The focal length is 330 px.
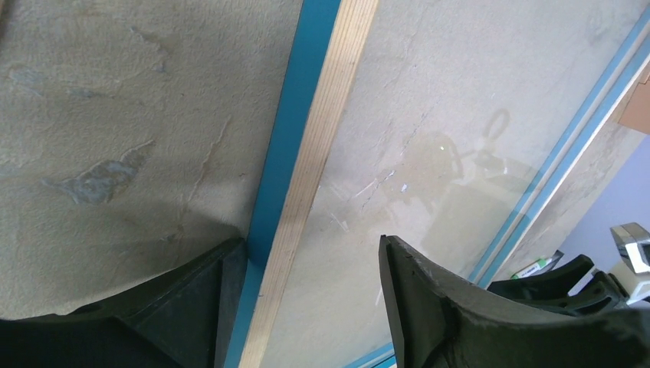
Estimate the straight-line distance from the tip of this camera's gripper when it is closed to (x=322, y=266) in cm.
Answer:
5.7

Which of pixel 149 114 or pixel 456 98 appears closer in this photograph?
pixel 149 114

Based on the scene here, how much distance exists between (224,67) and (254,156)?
1.44 inches

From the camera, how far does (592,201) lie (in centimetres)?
62.7

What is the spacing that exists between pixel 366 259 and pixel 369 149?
92mm

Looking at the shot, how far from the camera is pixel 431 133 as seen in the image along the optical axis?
7.48 inches

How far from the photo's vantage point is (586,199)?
22.84 inches

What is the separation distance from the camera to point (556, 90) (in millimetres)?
257

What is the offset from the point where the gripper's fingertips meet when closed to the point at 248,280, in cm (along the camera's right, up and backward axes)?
(-3.0, -1.9, -0.4)

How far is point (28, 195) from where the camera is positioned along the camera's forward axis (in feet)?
0.304

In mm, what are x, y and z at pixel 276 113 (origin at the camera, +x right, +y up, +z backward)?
(-20, 28, -124)

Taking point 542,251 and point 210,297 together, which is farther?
point 542,251

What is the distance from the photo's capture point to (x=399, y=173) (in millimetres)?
194

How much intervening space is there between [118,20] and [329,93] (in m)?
0.066

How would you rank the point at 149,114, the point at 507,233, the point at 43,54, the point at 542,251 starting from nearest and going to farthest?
the point at 43,54, the point at 149,114, the point at 507,233, the point at 542,251

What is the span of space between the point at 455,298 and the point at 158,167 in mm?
99

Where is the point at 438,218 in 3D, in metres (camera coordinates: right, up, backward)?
(0.085, -0.024, -0.258)

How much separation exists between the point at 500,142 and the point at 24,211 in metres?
0.269

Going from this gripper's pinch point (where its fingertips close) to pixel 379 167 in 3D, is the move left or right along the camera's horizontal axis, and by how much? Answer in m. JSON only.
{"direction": "right", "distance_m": 0.034}

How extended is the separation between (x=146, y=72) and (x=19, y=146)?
0.037 m

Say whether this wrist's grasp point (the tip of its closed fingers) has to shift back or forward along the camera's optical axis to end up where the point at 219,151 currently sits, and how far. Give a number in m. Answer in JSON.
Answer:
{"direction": "back", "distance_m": 0.029}

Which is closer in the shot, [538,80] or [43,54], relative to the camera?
[43,54]

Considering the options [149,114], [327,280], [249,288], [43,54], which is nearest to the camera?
[43,54]

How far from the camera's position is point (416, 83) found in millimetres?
161

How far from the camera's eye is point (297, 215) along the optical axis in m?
0.142

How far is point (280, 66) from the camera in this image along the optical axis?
115mm

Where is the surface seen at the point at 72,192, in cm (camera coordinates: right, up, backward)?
(-7.8, -0.2, -9.9)
